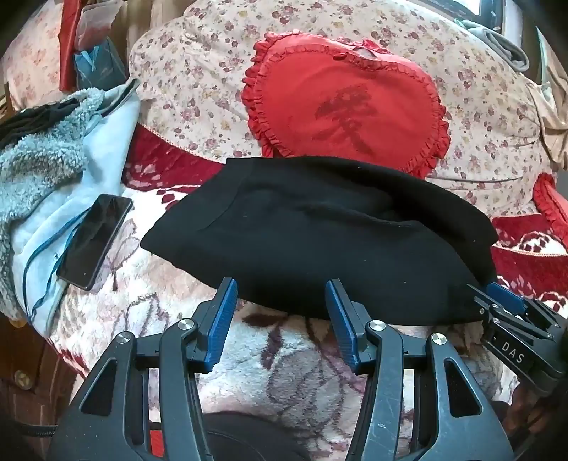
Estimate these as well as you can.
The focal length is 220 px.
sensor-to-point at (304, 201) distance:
276 mm
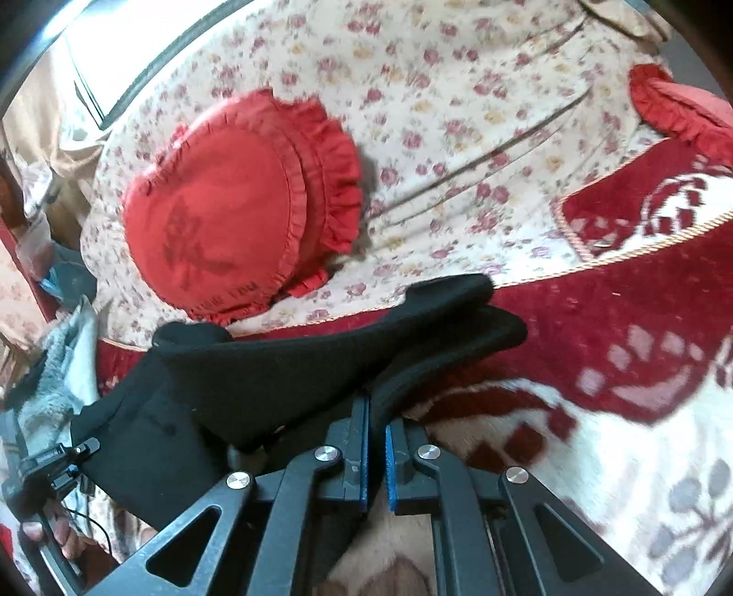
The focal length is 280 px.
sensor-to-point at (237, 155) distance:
255 mm
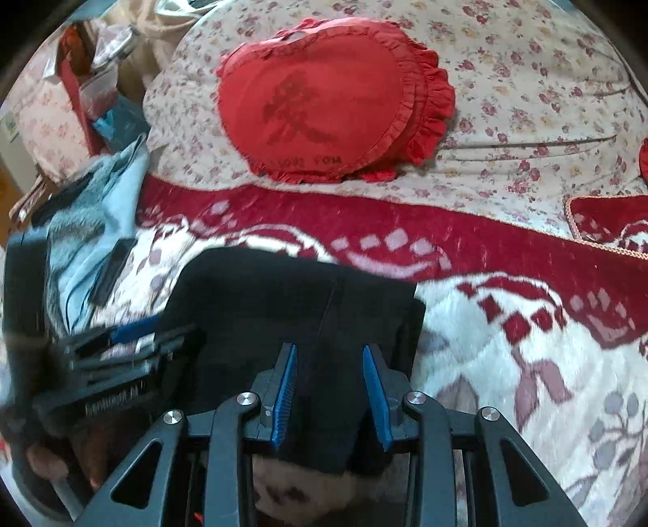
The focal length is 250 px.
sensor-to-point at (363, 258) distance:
241 mm
